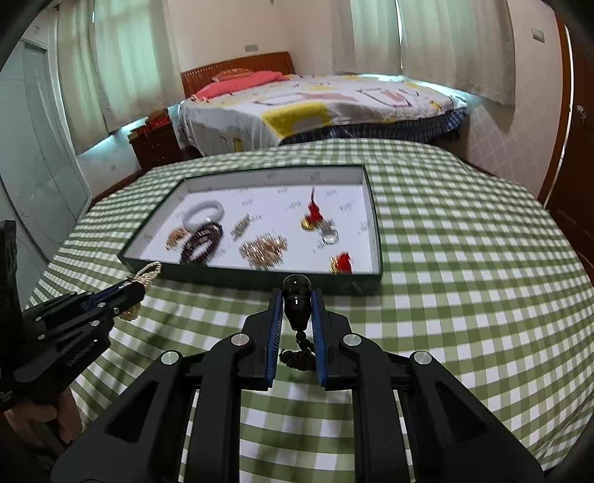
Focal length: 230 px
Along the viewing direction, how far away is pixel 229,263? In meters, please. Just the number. 0.26
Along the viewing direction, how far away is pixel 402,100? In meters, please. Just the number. 0.87
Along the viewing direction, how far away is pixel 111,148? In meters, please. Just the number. 1.69
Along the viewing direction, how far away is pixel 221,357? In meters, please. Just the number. 0.07
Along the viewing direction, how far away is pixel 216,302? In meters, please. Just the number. 0.22
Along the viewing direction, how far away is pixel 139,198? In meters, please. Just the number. 0.45
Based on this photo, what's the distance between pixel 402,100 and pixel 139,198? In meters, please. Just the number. 1.13
